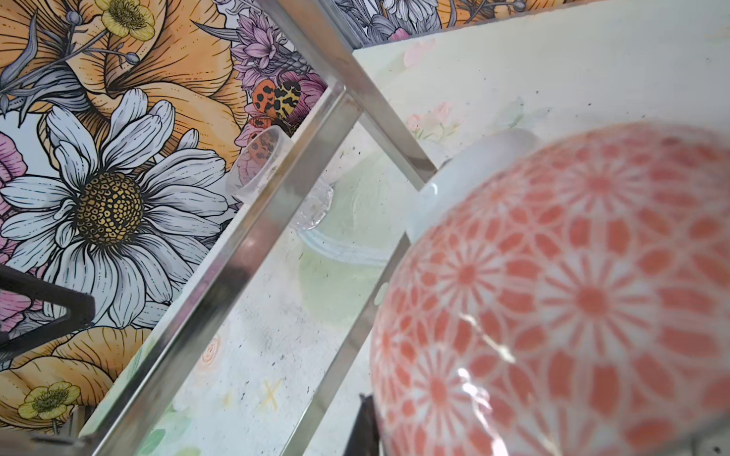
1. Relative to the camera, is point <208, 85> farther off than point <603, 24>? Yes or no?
Yes.
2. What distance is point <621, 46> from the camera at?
Approximately 24.1 cm.
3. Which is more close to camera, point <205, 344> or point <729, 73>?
Should be point <205, 344>.
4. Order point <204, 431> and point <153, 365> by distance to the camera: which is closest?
Point <153, 365> is nearer.
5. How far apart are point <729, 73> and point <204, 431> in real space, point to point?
I'd say 48.4 cm.
